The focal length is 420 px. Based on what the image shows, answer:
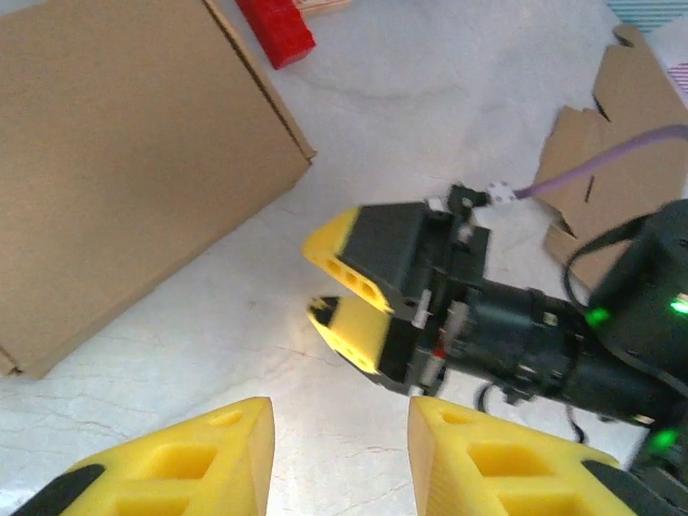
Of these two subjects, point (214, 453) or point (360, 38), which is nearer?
point (214, 453)

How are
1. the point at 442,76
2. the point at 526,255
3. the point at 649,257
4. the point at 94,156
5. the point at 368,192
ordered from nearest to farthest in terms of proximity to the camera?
1. the point at 649,257
2. the point at 94,156
3. the point at 368,192
4. the point at 442,76
5. the point at 526,255

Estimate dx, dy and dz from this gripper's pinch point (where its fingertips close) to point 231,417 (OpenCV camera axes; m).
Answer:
(-0.021, -0.005, -0.013)

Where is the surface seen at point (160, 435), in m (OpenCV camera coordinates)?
(-0.030, 0.030, 0.072)

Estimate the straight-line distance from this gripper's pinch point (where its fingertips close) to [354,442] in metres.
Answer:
0.255

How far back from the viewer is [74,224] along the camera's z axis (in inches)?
8.07

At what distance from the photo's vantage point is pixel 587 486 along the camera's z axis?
0.057 metres

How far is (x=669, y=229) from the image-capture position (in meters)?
0.164

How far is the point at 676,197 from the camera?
2.050 ft

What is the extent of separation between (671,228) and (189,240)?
0.224 metres

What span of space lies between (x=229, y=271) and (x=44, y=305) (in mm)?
111

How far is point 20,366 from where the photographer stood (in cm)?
19.1

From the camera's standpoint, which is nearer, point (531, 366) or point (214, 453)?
point (214, 453)

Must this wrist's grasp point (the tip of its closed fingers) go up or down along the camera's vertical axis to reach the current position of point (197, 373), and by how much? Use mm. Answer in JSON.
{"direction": "down", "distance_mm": 38}

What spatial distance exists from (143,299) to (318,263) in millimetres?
114

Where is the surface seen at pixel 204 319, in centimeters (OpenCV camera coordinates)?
(-8.7, 3.9, 27.5)

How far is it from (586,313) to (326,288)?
0.175 m

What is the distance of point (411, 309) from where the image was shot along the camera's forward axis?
0.202 meters

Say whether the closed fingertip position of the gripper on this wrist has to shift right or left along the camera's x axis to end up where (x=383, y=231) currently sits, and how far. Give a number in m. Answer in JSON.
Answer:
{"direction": "right", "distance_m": 0.022}

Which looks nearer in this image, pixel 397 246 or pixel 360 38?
pixel 397 246

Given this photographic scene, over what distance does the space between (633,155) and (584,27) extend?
0.180 metres

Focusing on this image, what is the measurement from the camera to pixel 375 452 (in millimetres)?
334

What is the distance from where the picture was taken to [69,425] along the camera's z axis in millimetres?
234

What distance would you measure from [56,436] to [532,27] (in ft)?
1.916

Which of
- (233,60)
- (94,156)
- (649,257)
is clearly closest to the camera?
(649,257)

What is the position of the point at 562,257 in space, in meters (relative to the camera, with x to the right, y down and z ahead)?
(0.251, -0.002, 0.468)

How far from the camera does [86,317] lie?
0.675 ft
